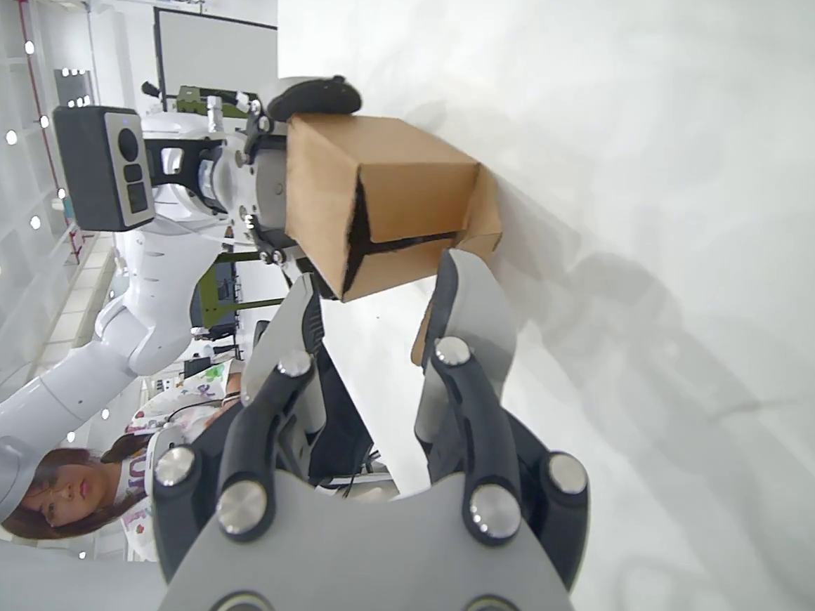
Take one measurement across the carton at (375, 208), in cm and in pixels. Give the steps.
True size ≈ 12.8 cm
Edge pixels: (287, 207), (497, 210)
Size in pixels = √((497 - 287)² + (210 - 207)²) = 210 px
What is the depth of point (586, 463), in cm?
14.9
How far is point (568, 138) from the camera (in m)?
0.138
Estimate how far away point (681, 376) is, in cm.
11.0
